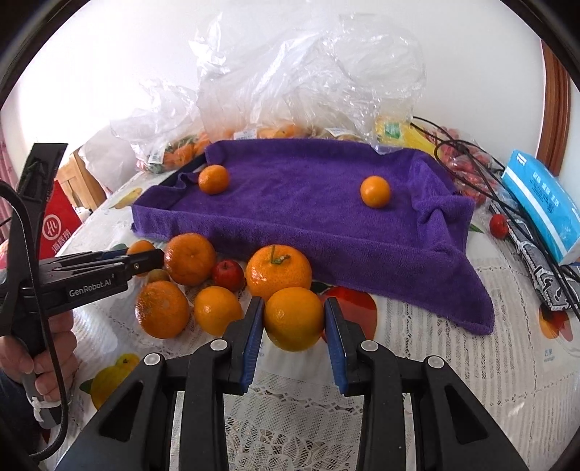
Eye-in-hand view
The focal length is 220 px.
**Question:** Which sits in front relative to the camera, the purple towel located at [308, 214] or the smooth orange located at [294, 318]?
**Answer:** The smooth orange.

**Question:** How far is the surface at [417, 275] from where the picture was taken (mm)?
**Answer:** 129 mm.

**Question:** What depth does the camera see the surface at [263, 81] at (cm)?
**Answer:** 25.3 cm.

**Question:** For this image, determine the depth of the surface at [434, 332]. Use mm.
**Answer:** 122 mm.

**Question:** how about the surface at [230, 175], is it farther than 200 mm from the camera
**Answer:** Yep.

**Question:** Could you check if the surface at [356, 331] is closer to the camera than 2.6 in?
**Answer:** Nope.

